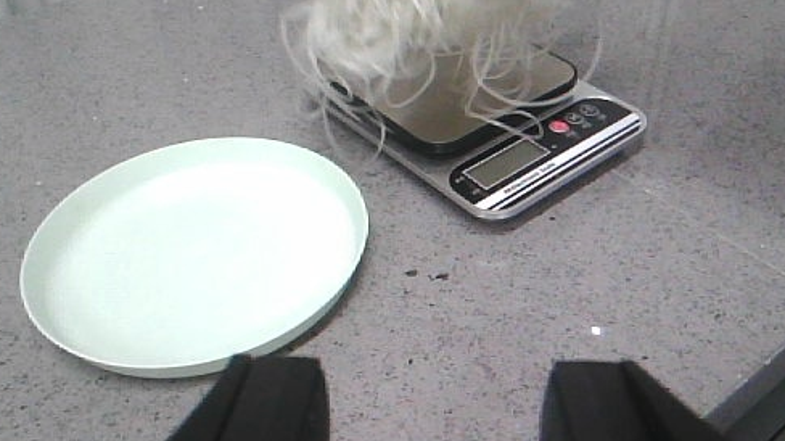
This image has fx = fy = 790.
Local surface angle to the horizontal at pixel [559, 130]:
3 deg
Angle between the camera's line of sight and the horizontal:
40 deg
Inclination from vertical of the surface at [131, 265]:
89 deg
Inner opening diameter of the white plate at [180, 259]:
17 centimetres
